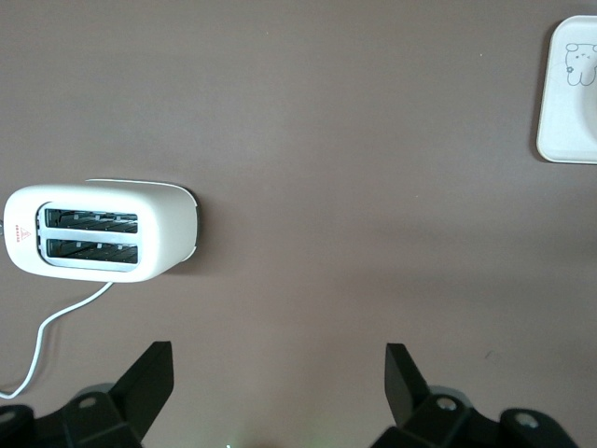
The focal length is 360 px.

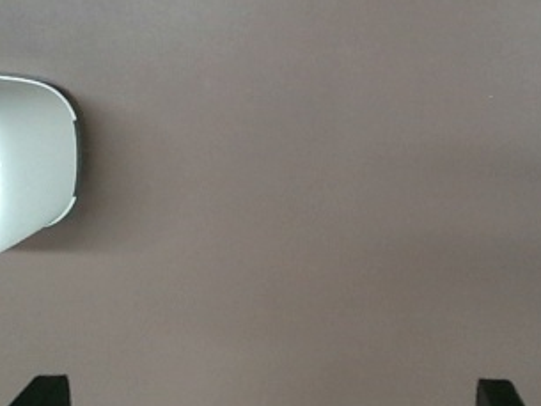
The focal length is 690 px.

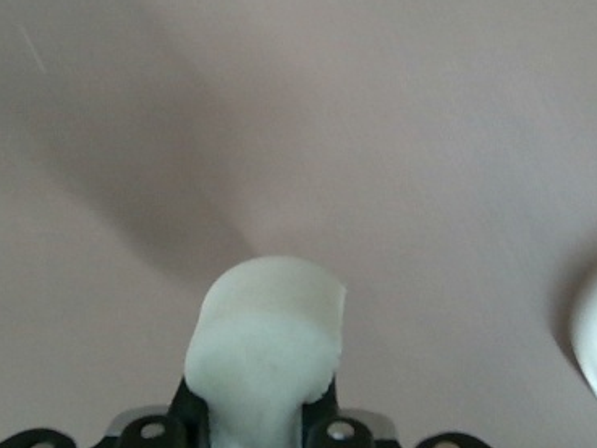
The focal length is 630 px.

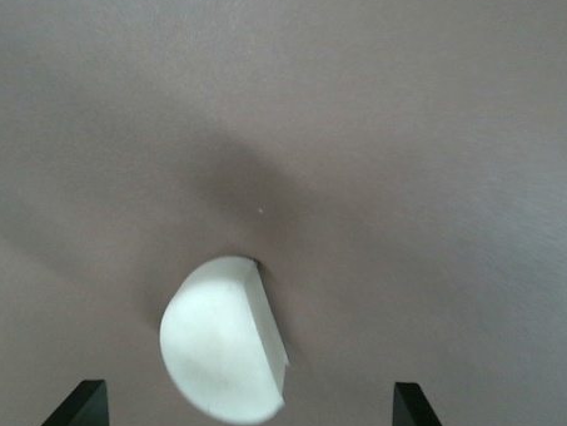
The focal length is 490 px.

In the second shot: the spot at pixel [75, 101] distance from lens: 63 cm
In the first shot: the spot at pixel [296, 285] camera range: 64 cm
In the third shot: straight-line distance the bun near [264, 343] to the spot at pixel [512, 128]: 12 cm
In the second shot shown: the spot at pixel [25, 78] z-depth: 63 cm
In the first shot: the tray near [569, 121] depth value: 58 cm
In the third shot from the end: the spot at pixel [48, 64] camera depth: 63 cm
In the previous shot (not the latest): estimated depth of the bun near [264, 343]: 13 cm
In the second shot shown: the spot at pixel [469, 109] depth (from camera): 61 cm
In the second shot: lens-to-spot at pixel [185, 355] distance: 67 cm
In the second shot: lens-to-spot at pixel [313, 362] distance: 67 cm
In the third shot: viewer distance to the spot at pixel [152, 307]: 22 cm
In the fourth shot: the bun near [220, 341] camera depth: 19 cm
